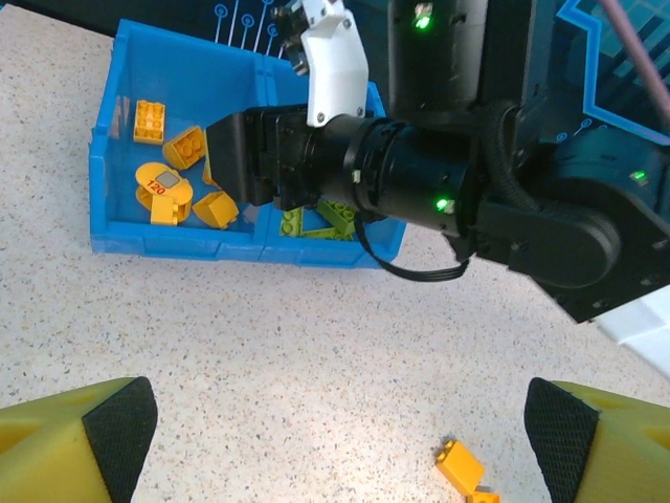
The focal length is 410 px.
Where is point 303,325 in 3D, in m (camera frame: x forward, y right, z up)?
(0.433, -0.034, -0.079)

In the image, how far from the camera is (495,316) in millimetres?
545

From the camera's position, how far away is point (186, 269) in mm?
419

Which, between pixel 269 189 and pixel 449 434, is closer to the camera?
pixel 269 189

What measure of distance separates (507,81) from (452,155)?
0.134ft

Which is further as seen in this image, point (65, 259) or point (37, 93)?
point (37, 93)

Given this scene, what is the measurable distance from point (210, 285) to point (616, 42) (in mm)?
673

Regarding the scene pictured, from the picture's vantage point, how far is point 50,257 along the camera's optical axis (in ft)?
1.232

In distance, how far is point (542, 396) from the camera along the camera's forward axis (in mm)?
86

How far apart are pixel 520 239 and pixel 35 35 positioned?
0.645m

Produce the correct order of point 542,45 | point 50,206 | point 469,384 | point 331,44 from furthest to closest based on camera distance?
point 469,384 → point 50,206 → point 331,44 → point 542,45

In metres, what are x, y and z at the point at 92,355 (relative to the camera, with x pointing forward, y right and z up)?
(0.343, -0.206, -0.089)

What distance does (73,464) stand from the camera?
6.7 centimetres

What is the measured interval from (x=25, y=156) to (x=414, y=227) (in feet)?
1.545

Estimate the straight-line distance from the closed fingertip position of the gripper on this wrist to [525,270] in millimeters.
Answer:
121

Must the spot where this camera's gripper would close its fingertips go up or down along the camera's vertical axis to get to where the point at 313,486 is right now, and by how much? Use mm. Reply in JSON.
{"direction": "down", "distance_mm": 170}

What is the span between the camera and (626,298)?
0.169 meters

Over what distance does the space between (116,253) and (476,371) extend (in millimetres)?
411

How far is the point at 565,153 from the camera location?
0.185m

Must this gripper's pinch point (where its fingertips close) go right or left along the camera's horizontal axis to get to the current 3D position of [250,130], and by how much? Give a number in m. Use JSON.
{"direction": "left", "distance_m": 0.054}

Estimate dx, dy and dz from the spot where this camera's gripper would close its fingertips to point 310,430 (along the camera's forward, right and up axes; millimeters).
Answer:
(283, -24, -131)

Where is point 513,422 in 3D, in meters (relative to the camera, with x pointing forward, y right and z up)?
(0.462, 0.204, -0.196)

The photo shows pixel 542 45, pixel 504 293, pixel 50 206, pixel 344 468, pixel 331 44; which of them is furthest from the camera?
pixel 504 293

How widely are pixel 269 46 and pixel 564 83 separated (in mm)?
474

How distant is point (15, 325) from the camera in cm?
33.5

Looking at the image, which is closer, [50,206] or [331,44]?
[331,44]

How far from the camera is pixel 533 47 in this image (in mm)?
165
